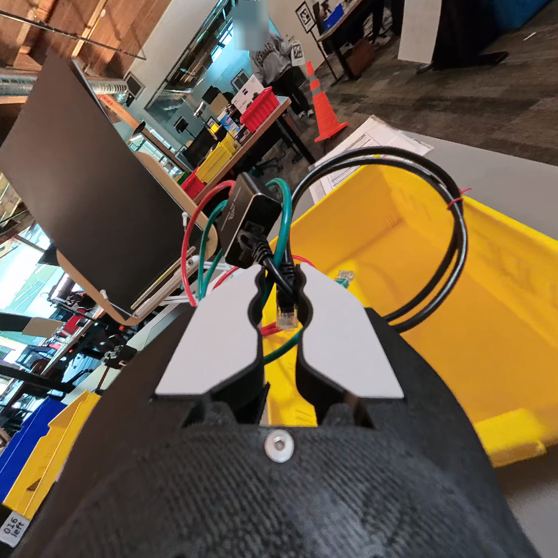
(1) Okay, point (306, 306) versus point (455, 92): which one's closer to the camera?
Solution: point (306, 306)
(2) Okay, point (215, 113) versus point (223, 367): which one's closer to the camera?
Solution: point (223, 367)
(3) Okay, point (69, 38) versus point (284, 409): which one's closer to the camera?
Solution: point (284, 409)
(4) I want to know how far point (69, 38) is from point (223, 367). (in m) Round it. Digits only.
Solution: 6.2
(5) How far is point (215, 113) from point (306, 306)? (in m) Round it. Digits only.
Solution: 5.8
(6) Estimate the true distance between point (455, 92) and point (192, 196). (in m) Round it. Digits only.
Solution: 2.0
(7) Are the camera and point (192, 196) separated by more than 4 m?
Solution: nope
